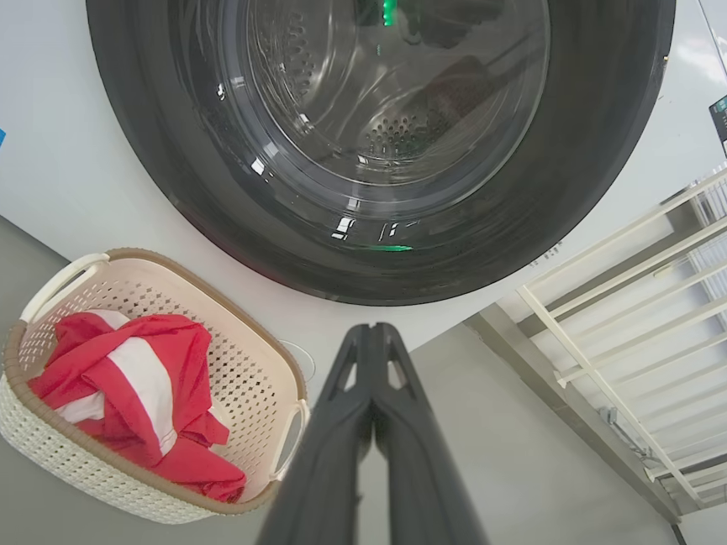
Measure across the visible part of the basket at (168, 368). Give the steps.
Actual size ≈ 24.8 cm
Edge pixels: (92, 494), (215, 291)
Size in the image = √((215 - 92)² + (494 - 291)²) = 237 px
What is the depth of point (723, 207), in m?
1.461
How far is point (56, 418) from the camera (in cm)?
32.2
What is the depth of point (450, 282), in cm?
47.1
